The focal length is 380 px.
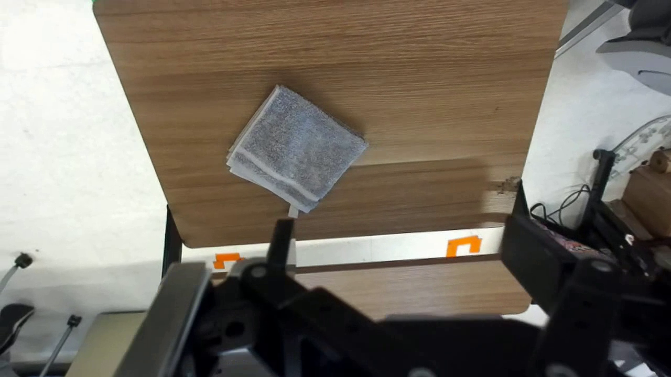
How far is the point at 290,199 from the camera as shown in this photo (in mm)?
612

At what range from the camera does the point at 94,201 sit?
1578 millimetres

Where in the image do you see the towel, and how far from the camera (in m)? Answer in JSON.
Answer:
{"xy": [299, 149], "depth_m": 0.584}

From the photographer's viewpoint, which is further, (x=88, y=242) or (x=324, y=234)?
(x=88, y=242)

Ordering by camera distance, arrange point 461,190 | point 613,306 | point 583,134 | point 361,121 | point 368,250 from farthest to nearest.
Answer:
point 368,250 → point 583,134 → point 461,190 → point 361,121 → point 613,306

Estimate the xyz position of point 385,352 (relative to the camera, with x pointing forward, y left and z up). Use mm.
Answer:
(73, -9, -31)

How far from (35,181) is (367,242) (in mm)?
1336

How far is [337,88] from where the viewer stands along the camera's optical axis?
0.56m

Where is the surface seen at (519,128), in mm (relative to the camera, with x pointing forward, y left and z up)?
(601, -286, 97)

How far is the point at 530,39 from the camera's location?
0.53 metres

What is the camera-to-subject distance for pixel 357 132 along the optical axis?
1.968ft

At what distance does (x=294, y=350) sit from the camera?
0.10 m

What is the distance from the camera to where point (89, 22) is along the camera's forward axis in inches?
45.67

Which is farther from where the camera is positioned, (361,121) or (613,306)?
(361,121)

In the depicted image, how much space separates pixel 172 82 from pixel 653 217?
1.68 metres

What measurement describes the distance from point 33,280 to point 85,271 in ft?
0.91

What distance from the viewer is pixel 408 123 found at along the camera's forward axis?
596mm

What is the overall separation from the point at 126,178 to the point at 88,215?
292mm
